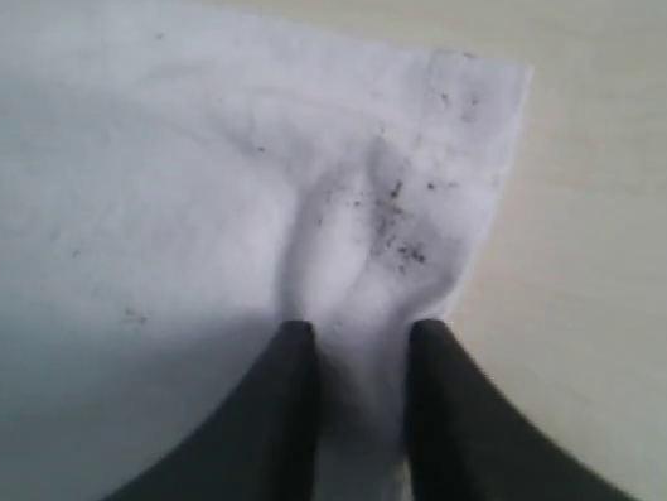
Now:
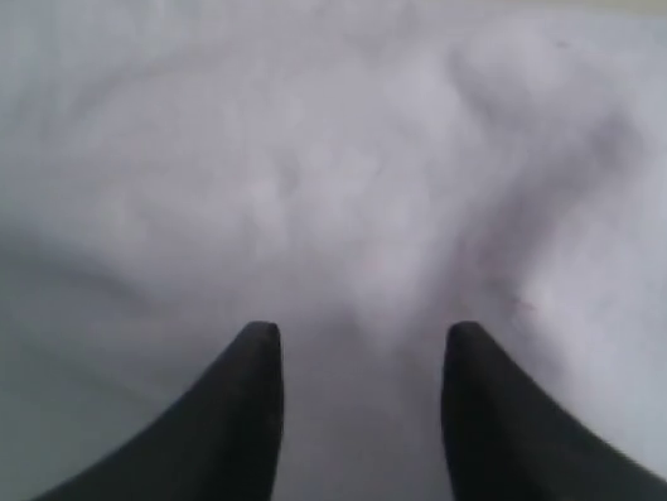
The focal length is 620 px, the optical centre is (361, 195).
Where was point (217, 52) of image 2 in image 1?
out of view
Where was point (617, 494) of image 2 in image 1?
on the gripper
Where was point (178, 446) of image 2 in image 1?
on the gripper
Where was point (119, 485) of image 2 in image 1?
on the gripper
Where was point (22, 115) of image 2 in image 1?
out of view
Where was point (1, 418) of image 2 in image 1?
out of view
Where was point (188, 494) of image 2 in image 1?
on the gripper
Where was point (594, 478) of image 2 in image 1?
on the gripper
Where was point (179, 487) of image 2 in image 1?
on the gripper
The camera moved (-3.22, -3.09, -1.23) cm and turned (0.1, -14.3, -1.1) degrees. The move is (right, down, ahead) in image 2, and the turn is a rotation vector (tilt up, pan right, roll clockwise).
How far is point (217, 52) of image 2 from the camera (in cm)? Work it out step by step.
Match in image 1: out of view, so can't triangulate
Depth by eye: about 20.6 cm
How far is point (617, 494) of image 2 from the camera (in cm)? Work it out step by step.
Match in image 1: it moves with the camera, so can't triangulate
Depth by eye: about 6.6 cm
